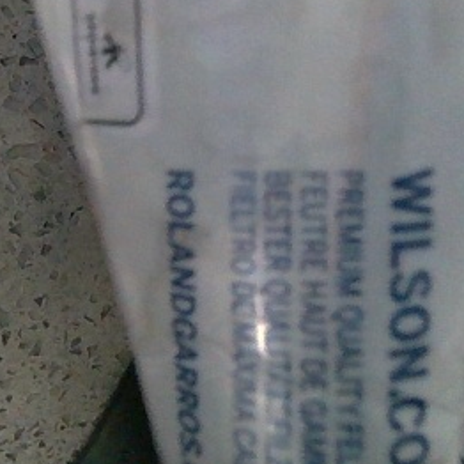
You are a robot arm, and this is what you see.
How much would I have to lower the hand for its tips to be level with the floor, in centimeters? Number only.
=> 3.8
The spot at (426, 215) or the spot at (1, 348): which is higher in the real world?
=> spot at (426, 215)
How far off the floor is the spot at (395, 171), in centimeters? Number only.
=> 8.2
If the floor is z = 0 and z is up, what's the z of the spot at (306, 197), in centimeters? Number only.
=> 7.9
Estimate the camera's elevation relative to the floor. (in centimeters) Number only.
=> 12.0
